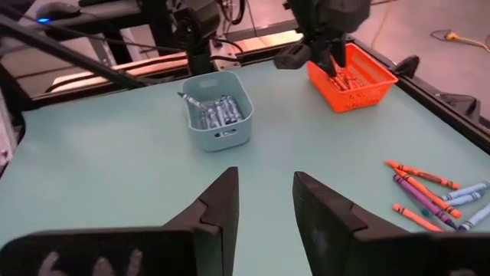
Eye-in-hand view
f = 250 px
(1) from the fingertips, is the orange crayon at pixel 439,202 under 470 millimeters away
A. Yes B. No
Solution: A.
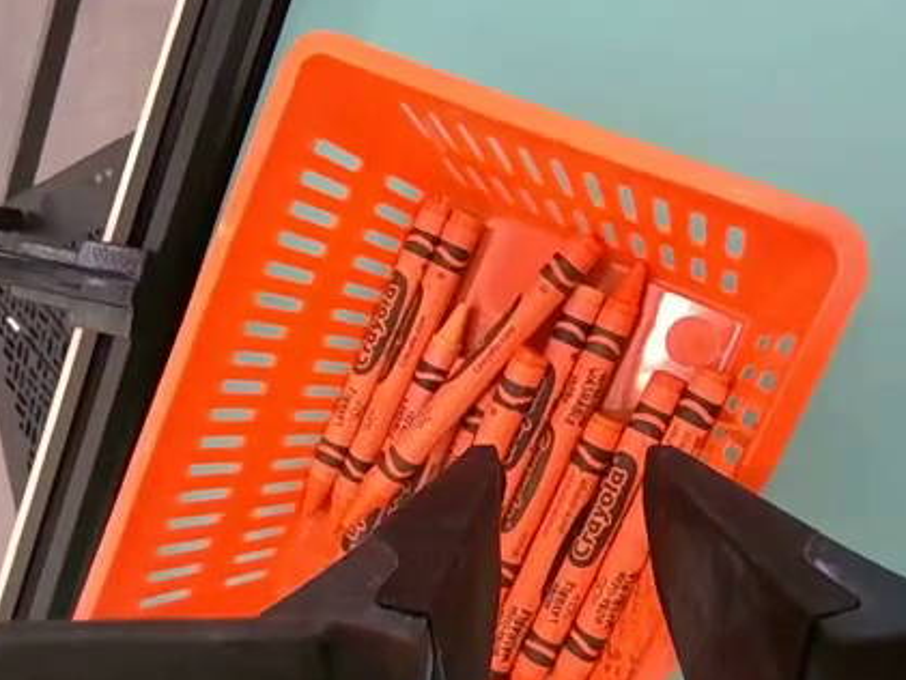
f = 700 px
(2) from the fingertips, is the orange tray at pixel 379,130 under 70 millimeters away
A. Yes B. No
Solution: B.
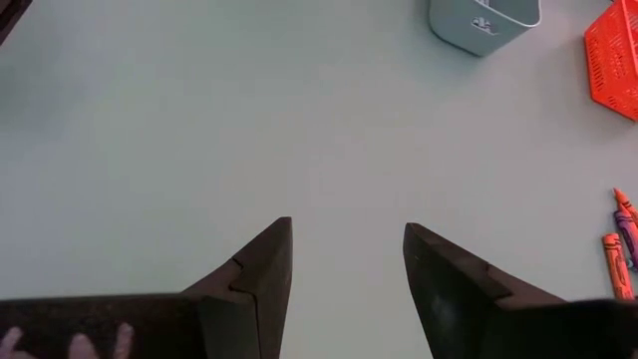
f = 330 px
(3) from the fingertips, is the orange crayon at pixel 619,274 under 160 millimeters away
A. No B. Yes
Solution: A.
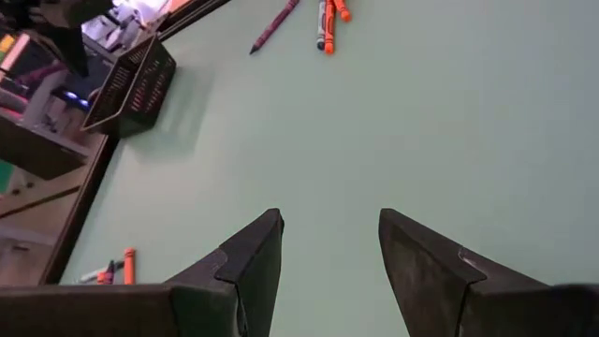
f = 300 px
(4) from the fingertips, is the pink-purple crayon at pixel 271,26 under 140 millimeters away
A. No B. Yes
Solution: A.
